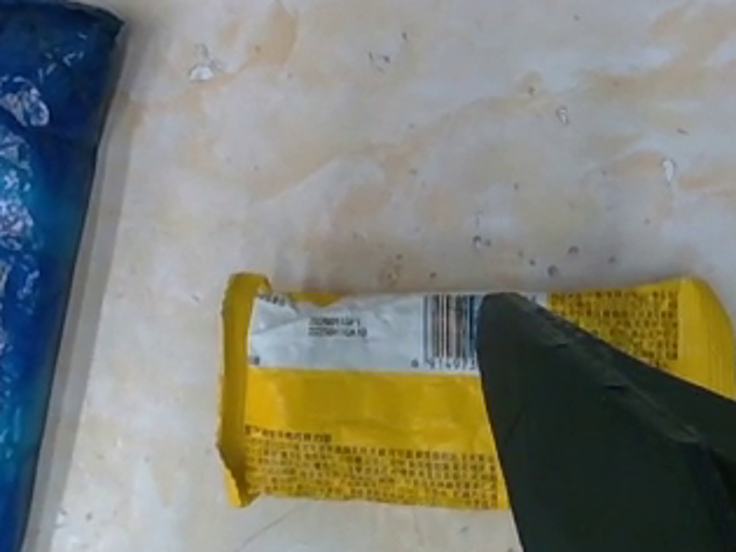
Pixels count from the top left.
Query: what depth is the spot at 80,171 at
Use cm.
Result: 28.0 centimeters
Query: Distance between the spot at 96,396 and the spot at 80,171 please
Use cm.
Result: 7.1 centimeters
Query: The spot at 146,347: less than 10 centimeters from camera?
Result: nope
